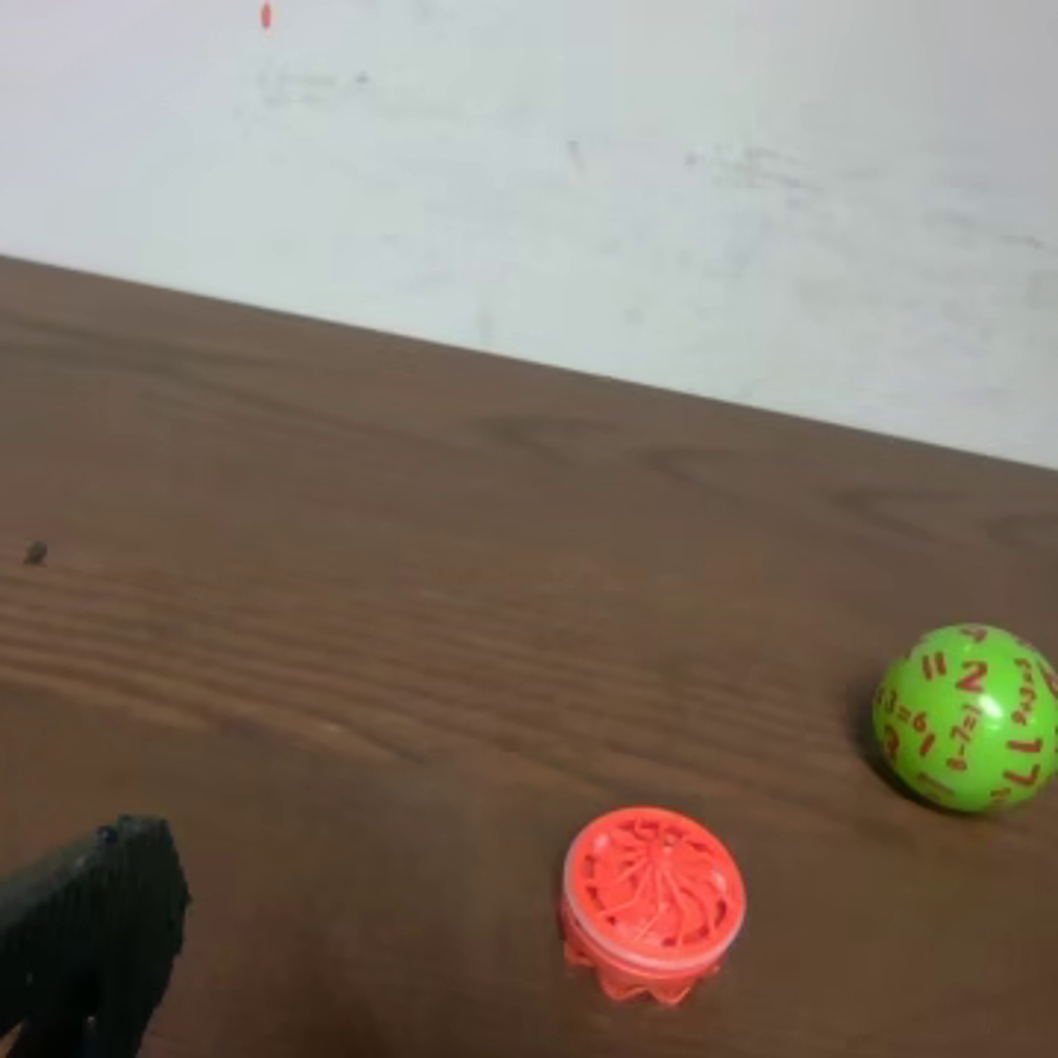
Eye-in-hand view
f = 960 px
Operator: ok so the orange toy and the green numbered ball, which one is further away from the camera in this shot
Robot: The green numbered ball, I'd say.
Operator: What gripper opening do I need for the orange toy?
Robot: 5.0 centimetres wide.
